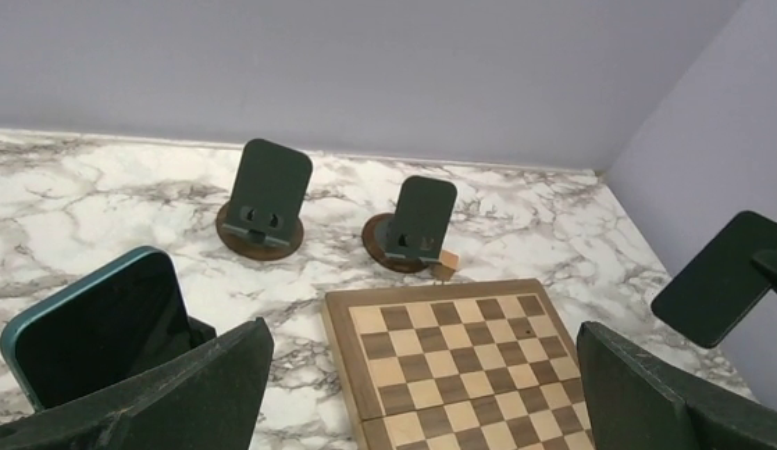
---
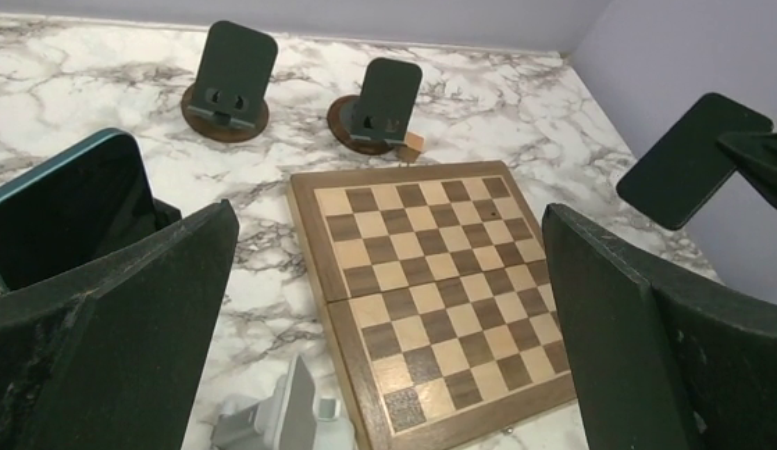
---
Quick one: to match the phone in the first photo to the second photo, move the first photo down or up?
up
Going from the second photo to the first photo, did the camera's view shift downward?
no
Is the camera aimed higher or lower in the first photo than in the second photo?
higher
